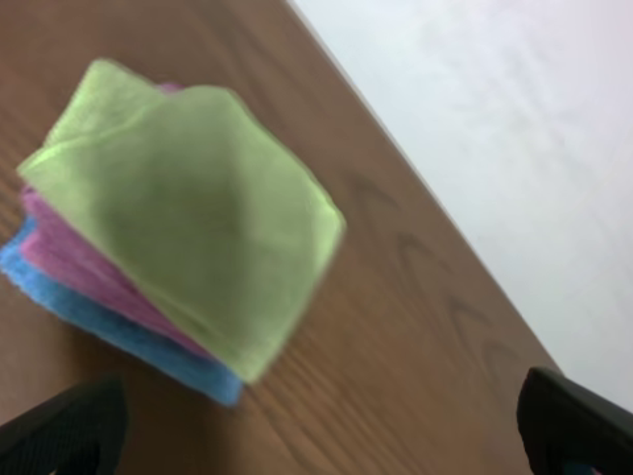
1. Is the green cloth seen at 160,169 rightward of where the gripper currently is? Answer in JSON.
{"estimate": false}
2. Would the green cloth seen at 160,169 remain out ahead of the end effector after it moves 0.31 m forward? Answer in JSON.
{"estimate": false}
